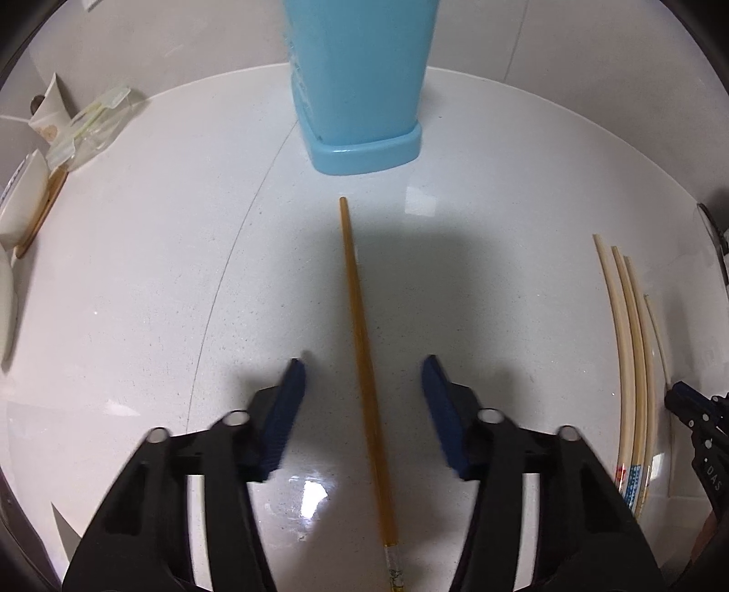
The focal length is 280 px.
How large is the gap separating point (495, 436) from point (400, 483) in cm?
6.5

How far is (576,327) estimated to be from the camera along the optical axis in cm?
12.9

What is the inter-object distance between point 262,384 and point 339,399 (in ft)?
0.12

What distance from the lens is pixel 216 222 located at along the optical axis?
0.518 ft

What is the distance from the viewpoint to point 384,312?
13.6 centimetres

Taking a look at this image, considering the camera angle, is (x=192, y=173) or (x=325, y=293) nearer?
(x=325, y=293)

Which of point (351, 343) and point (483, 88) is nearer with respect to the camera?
point (351, 343)

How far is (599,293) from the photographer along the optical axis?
0.446ft

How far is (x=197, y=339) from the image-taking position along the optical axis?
132mm

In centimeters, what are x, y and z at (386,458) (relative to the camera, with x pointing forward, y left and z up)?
(11.2, -1.1, -7.2)

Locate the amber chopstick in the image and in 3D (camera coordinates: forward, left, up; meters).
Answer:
(360, 328), at (0.133, 0.000, -0.014)

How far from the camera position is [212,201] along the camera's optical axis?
16.5 centimetres

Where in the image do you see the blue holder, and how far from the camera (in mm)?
(360,87), 111 mm

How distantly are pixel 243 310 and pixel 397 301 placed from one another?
0.08 m

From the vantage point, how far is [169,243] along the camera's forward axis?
0.15 metres

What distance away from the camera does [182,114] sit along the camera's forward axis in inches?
8.57

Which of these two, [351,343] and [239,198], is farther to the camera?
[239,198]

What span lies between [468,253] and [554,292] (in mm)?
59

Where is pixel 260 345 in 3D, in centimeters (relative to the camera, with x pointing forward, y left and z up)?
(13.1, 5.0, -2.3)
